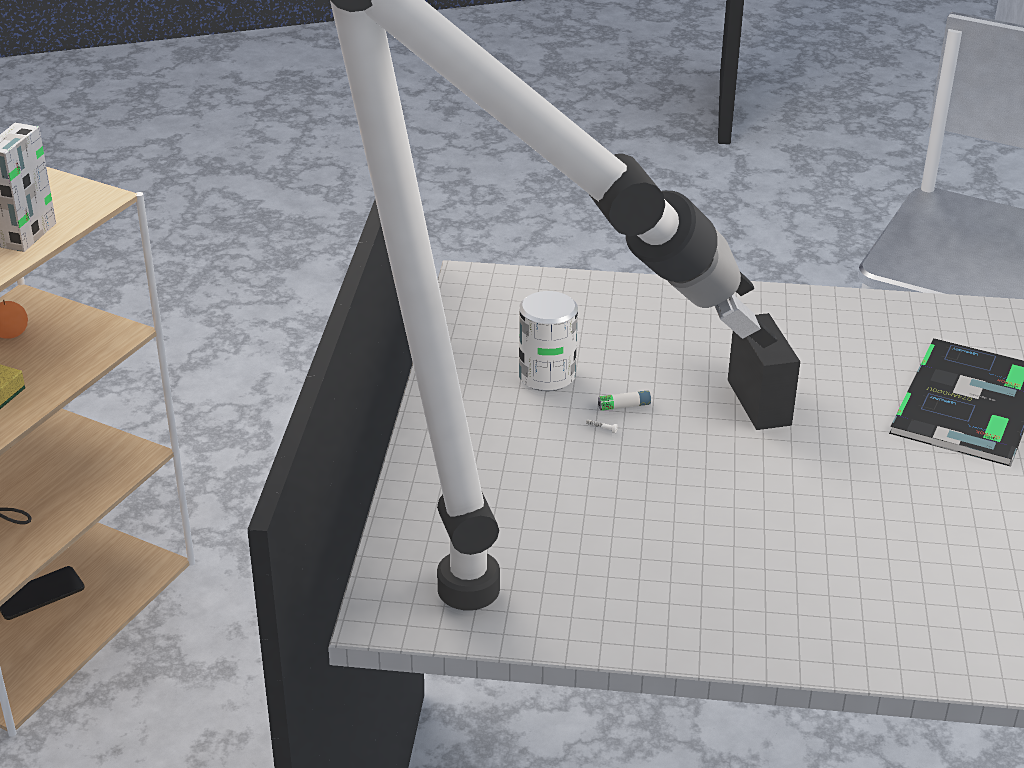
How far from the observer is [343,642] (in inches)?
67.02

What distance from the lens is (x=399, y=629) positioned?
1.719 metres

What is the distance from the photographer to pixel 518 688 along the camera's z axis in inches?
113.73

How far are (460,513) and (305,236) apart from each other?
2.605 m

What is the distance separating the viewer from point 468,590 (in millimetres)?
1722

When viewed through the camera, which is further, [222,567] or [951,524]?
[222,567]

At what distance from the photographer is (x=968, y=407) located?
6.669 feet

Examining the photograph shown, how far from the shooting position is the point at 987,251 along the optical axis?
324.5 cm

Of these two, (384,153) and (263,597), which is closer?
(384,153)

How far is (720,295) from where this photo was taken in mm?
1535

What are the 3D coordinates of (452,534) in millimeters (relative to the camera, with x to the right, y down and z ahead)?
(-62, 156, 1677)

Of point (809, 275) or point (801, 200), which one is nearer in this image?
point (809, 275)

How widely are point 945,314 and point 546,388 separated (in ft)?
1.918

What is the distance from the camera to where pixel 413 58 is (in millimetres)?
5094

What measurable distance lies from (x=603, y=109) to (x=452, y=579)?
325.7cm

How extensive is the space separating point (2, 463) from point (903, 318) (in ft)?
5.437

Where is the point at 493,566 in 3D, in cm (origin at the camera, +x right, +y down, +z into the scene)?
(-2.0, 19.7, 174.9)

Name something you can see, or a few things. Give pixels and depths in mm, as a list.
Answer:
- can (547, 340): 2025 mm
- book (965, 403): 2040 mm
